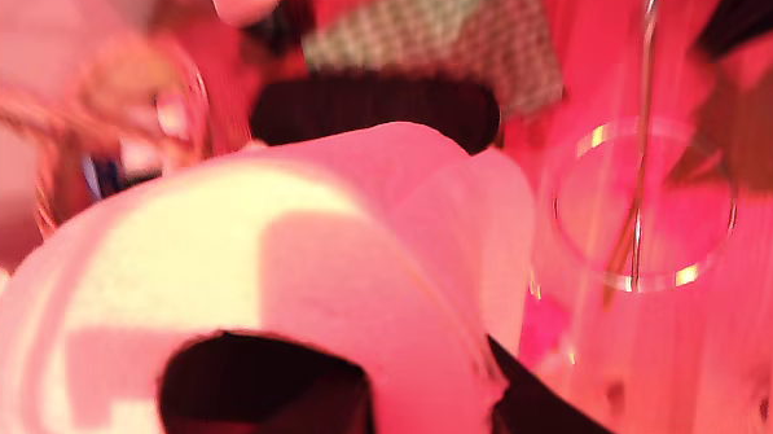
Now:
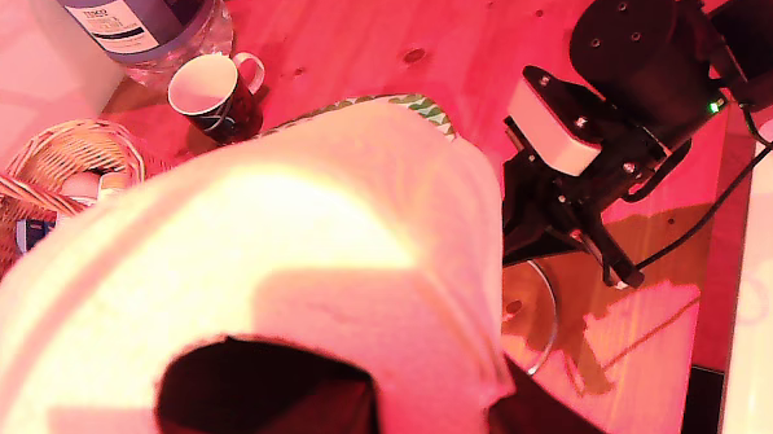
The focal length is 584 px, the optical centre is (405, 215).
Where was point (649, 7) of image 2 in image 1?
moved
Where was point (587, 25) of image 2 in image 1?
moved
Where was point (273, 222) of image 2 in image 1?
moved
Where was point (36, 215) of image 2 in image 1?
[100, 151]
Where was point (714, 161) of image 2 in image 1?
out of view
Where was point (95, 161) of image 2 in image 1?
[148, 84]
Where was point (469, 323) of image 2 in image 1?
moved
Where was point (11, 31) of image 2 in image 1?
out of view
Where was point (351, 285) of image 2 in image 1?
moved
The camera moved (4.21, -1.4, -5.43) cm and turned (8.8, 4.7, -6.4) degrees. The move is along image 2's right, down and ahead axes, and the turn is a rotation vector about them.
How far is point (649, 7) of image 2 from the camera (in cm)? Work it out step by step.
Match in image 1: it moved, so can't triangulate
Estimated depth ≈ 32.6 cm
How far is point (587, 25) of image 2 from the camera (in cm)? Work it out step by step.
Match in image 1: it moved, so can't triangulate
Estimated depth ≈ 35.2 cm
